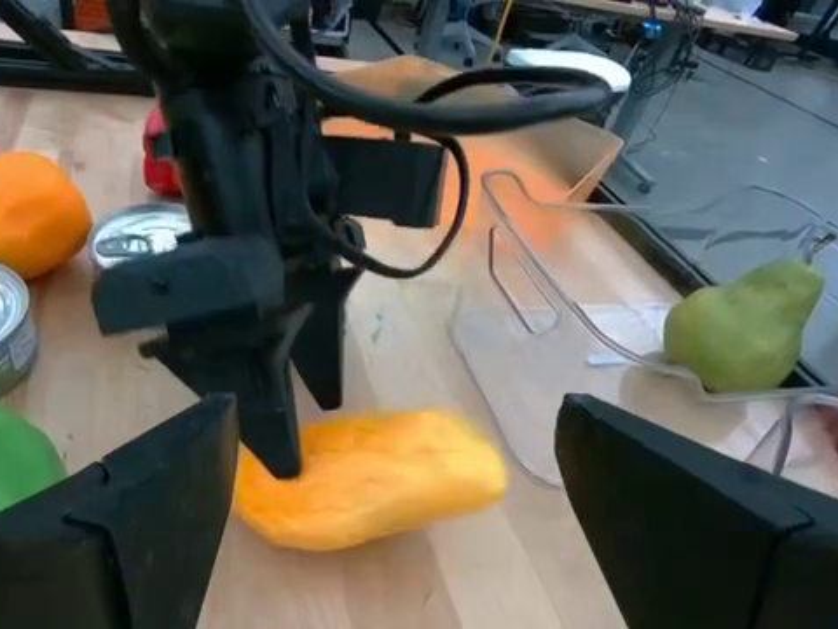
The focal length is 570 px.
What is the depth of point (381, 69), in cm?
61.0
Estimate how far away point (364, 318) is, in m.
0.380
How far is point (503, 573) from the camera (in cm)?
26.1
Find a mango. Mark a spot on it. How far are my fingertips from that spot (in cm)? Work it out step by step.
Where the fingertips would meet: at (394, 413), depth ≈ 10.9 cm
Mango: at (372, 476), depth ≈ 22.5 cm
Ahead = object depth - fingertip depth = 22.5 - 10.9 = 11.6 cm
Right of the fingertips ≈ 0.3 cm
Down from the fingertips ≈ 4.5 cm
Total distance = √(ahead² + right² + down²) = √(11.6² + 0.3² + 4.5²) = 12.4 cm
